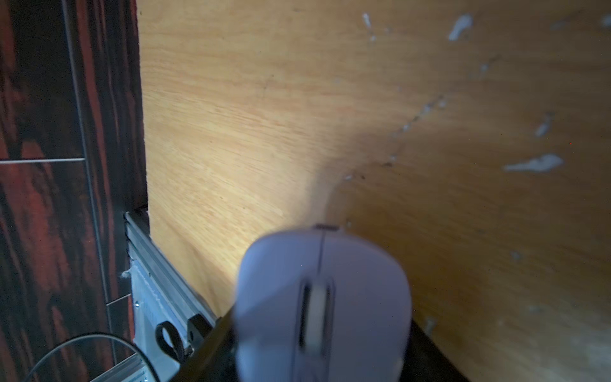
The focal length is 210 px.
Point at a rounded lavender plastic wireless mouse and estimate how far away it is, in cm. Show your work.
Position in the image: (293, 345)
Endpoints: (234, 305), (411, 305)
Apparent size = 411 - 234 = 177 px
Real size ≈ 6.0 cm
Distance = focal length × real size / apparent size = 210 × 6.0 / 177 = 7.1 cm
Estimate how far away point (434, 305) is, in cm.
8.5
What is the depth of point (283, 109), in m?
0.12
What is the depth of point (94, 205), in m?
0.30
